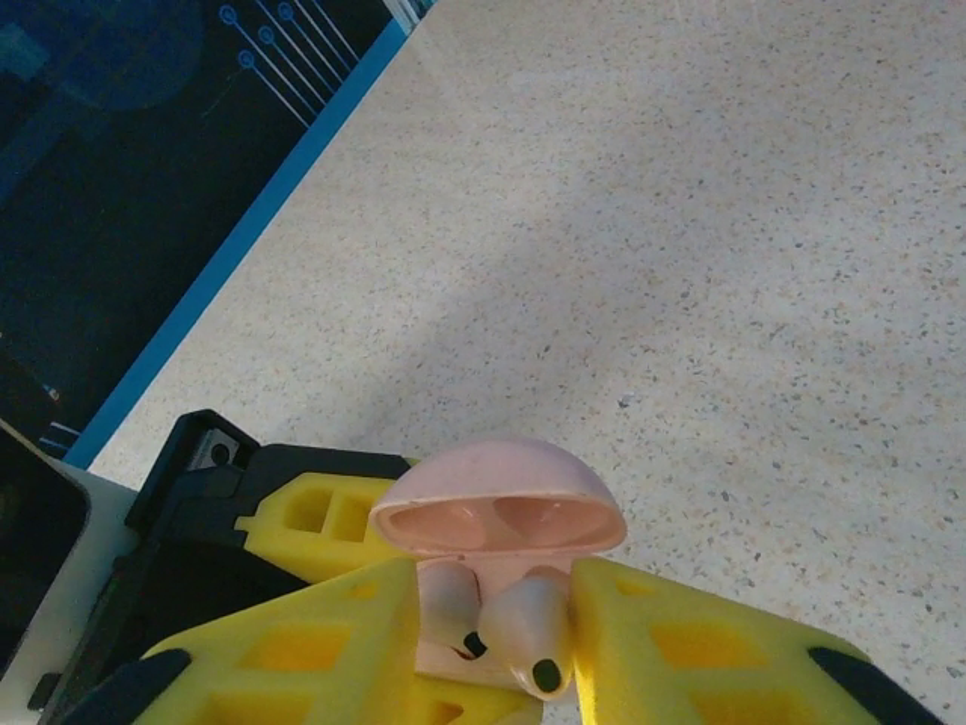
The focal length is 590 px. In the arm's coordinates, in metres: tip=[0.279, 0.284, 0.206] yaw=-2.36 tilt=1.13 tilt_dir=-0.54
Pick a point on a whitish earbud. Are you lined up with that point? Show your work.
Whitish earbud: at (521, 624)
Going straight down, the gripper lands at: (502, 592)
Gap right in the picture ≈ 0.004 m
Gap up in the picture ≈ -0.005 m
Picture right, in the arm's axes = (cos(yaw), sin(yaw)) = (cos(-2.36), sin(-2.36)) = (-0.710, -0.704)
Picture up, in the arm's axes = (-sin(yaw), cos(yaw)) = (0.704, -0.710)
Move = gap right * picture right + gap up * picture up = 0.004 * (-0.710, -0.704) + (-0.005) * (0.704, -0.710) = (-0.006, 0.001) m
Goal = tip + move = (0.279, 0.284) + (-0.006, 0.001) = (0.273, 0.285) m
Distance to move = sqrt((-0.006)^2 + 0.001^2) = 0.006 m
Lined up (within 0.02 m)? 0.006 < 0.02, so yes
